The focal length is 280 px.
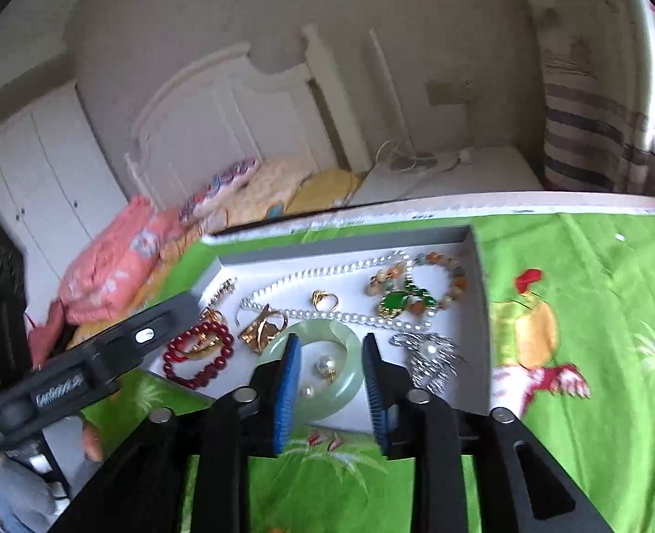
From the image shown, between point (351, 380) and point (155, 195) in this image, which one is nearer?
point (351, 380)

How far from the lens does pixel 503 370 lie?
137mm

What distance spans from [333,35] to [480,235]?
0.878 metres

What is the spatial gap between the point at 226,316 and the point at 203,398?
107mm

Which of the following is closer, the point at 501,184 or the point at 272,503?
the point at 272,503

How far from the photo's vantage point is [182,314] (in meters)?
0.125

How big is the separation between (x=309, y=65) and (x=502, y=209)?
2.701 ft

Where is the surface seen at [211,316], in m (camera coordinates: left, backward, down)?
(0.117, -0.262, 0.049)

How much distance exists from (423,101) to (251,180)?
65.2 centimetres

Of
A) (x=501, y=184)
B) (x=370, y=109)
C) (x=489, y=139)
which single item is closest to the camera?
(x=501, y=184)

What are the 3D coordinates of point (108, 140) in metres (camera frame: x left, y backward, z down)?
(1.615, -1.434, -0.941)

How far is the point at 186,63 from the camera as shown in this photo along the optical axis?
913 millimetres

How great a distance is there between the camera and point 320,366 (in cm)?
19.2

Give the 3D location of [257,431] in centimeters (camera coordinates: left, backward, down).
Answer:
(1.9, -6.6, 4.5)

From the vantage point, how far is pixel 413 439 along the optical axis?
0.208ft

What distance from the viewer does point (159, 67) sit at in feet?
3.135

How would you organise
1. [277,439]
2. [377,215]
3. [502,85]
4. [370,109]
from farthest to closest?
[370,109]
[502,85]
[377,215]
[277,439]

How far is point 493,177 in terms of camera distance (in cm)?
59.7

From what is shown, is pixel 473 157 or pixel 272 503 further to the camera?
pixel 473 157

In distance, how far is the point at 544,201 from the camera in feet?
0.780

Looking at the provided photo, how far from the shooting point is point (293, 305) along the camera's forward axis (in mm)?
255

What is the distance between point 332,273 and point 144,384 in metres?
0.238

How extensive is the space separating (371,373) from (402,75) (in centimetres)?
93.4
